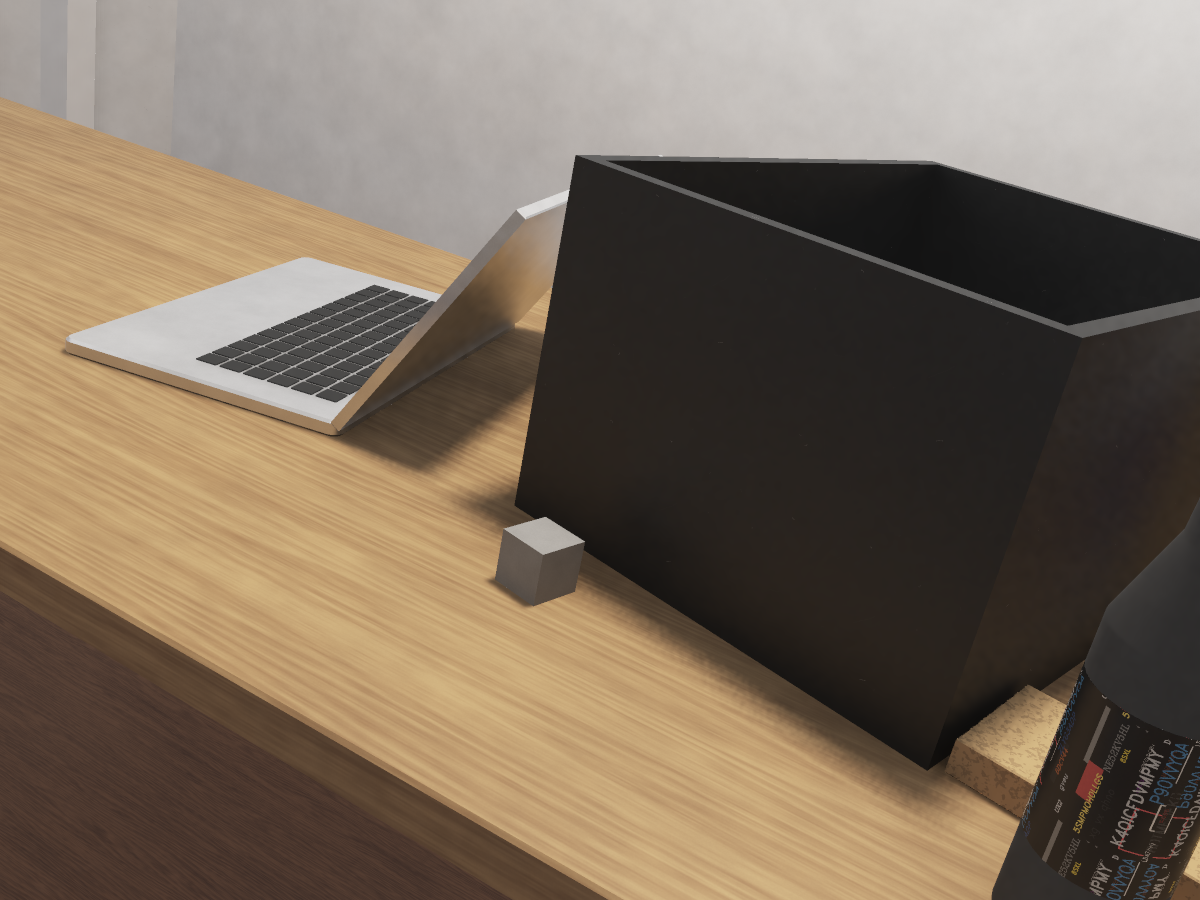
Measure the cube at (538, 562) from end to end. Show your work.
Physical size ≈ 4.9 cm
Edges: (530, 603), (547, 518)
Size in pixels = √((547 − 530)² + (603 − 518)²) = 87 px
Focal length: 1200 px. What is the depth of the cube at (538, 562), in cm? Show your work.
Depth = focal length × physical size / size in pixels = 1200 × 4.9 / 87 = 67.6 cm
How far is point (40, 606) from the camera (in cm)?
60.1
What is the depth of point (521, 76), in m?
1.585
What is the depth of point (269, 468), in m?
0.736
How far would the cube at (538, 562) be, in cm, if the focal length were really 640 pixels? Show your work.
Depth = focal length × physical size / size in pixels = 640 × 4.9 / 87 = 36.0 cm
